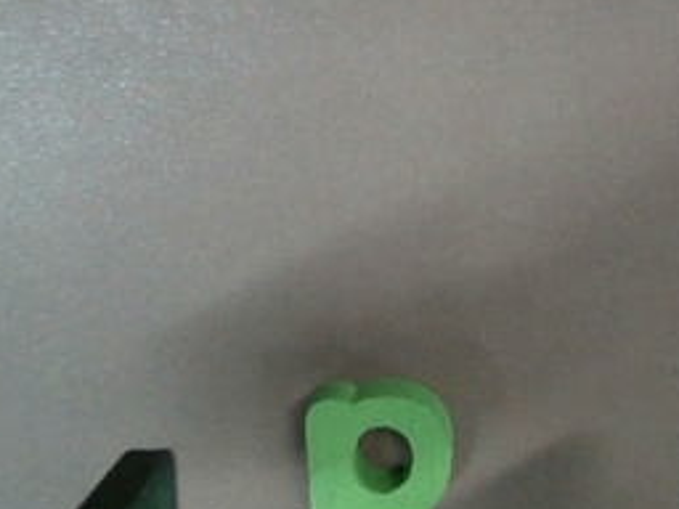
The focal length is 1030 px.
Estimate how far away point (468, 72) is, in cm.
17.3
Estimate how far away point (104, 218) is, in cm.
17.5
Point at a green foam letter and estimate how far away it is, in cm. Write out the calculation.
Position in the image: (359, 497)
Edges: (310, 479), (448, 473)
Apparent size = sqrt((448 - 310)^2 + (479 - 473)^2) = 138 px
Real size: about 2.3 cm
Distance = focal length * real size / apparent size = 1030 * 2.3 / 138 = 17.2 cm
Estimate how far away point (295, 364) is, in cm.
18.0
